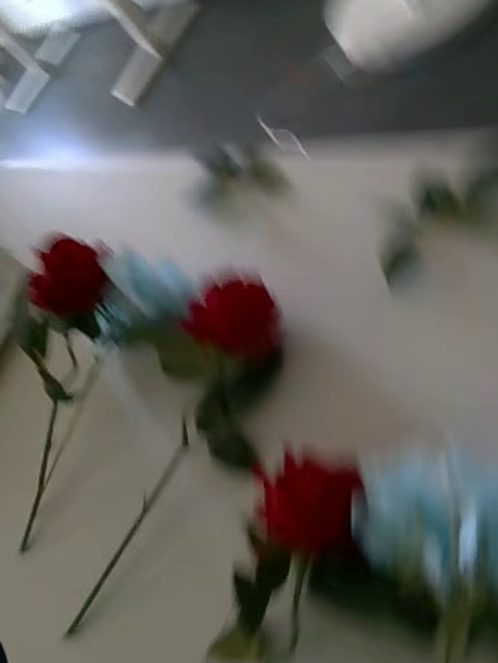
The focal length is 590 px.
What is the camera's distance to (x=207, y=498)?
0.471 m

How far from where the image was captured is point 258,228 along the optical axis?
0.587m

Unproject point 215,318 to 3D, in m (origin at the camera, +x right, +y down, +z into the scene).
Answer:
(-0.026, -0.010, 0.460)

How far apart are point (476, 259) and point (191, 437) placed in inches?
10.79

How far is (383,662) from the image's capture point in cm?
34.0

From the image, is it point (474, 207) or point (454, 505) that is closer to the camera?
point (454, 505)

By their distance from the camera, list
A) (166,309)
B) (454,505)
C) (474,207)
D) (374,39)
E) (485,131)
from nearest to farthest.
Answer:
1. (454,505)
2. (474,207)
3. (166,309)
4. (485,131)
5. (374,39)

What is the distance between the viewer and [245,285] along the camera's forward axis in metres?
0.467

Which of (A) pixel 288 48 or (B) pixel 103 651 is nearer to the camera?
(B) pixel 103 651

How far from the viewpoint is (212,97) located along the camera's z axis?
7.443 ft

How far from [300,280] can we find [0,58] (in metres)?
4.346

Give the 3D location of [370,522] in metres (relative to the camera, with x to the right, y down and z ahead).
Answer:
(0.071, 0.112, 0.337)

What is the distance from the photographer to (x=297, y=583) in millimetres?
381

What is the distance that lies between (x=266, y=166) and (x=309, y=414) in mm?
296

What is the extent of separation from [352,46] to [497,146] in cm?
155.8

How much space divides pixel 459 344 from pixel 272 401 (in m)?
0.154

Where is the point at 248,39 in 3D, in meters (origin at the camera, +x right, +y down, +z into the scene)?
(-0.002, -1.116, 2.308)

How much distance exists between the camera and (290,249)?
0.549 meters

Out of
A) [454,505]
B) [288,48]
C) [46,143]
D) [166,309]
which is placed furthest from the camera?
[46,143]

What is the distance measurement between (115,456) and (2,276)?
1.170 feet

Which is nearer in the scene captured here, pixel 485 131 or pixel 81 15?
pixel 485 131

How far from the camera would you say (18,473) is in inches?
24.85

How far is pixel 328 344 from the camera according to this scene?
0.474 m
